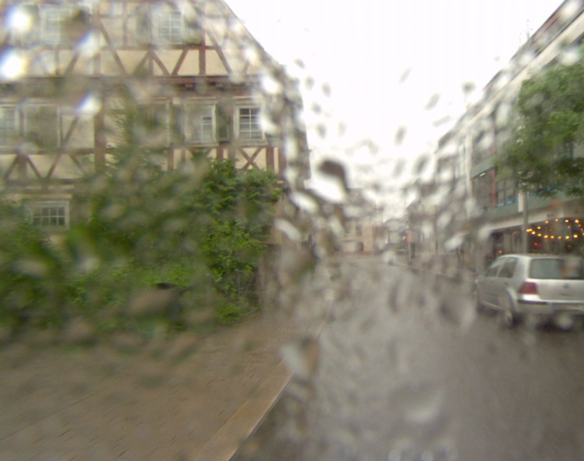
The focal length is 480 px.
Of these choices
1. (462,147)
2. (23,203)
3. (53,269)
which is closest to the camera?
(53,269)

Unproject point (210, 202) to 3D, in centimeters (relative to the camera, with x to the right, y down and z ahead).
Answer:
(-200, -72, 1416)

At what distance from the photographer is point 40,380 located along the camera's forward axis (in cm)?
724

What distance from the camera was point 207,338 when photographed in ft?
30.6

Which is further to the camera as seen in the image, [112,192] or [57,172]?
[57,172]

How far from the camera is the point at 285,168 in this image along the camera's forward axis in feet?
50.7

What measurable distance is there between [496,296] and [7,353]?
28.3 ft

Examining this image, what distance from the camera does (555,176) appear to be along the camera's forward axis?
12970 mm

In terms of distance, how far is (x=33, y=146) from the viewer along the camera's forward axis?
666 inches

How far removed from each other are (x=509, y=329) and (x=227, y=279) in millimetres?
6133

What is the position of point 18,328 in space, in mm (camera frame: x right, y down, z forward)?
(-4416, 1694, 9569)

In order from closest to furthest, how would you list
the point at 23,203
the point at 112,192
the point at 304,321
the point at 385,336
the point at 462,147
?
the point at 385,336 < the point at 304,321 < the point at 112,192 < the point at 23,203 < the point at 462,147

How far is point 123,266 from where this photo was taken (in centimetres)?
1221

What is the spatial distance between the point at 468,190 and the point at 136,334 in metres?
24.8

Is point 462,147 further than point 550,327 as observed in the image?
Yes

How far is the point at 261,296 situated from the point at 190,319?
3.10 metres

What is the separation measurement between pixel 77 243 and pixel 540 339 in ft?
45.4

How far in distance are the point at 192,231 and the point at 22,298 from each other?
461cm

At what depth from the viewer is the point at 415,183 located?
4819cm

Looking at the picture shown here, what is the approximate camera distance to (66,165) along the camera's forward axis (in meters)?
16.7

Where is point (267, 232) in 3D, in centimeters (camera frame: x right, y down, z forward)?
(-56, 7, 1533)

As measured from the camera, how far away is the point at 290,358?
7.73 m

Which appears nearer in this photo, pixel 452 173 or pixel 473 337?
pixel 473 337
